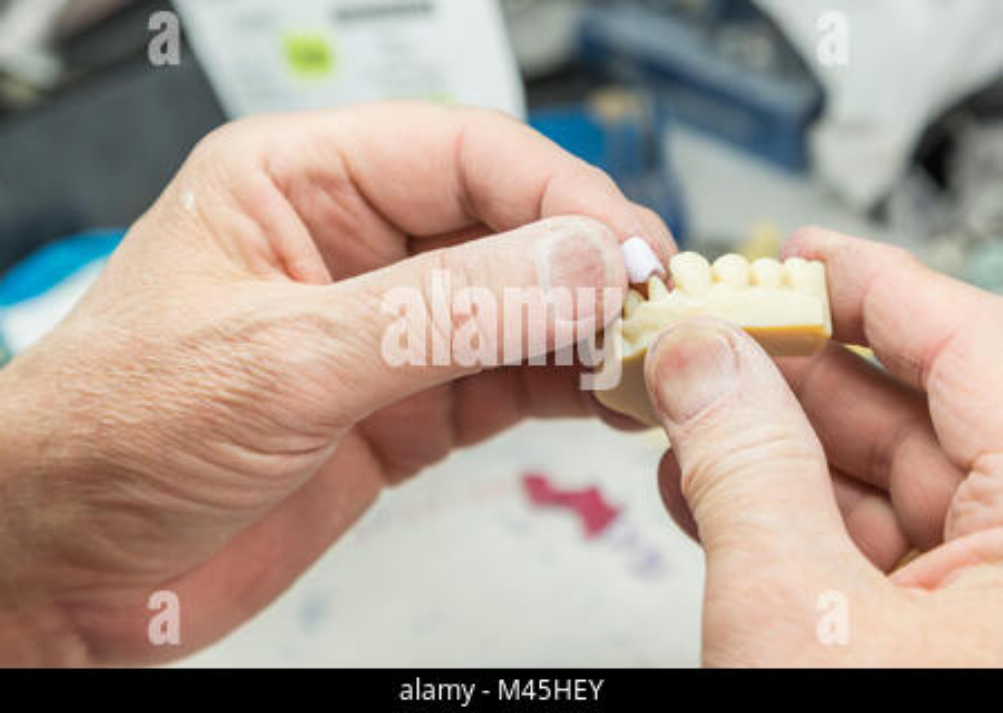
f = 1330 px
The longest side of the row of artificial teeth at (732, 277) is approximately 4.1 centimeters.
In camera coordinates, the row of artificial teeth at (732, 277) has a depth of 27.8 centimeters.
